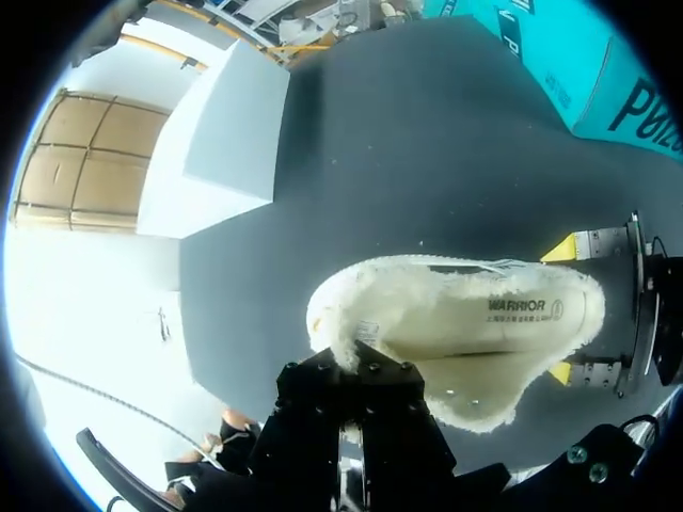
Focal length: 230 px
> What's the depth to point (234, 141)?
The camera is separated from point (234, 141) by 231 millimeters.
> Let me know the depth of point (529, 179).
Measured from the camera, point (529, 179) is 150 millimeters away.
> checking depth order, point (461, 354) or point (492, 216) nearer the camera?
Out of point (461, 354) and point (492, 216), closest to the camera is point (461, 354).
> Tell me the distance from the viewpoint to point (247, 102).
Point (247, 102) appears at a camera distance of 239 millimeters.
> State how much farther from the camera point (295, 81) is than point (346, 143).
Taking point (346, 143) as the reference, point (295, 81) is farther away by 57 millimeters.
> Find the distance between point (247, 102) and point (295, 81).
The real-world distance between point (247, 102) and point (295, 81) is approximately 128 millimeters.
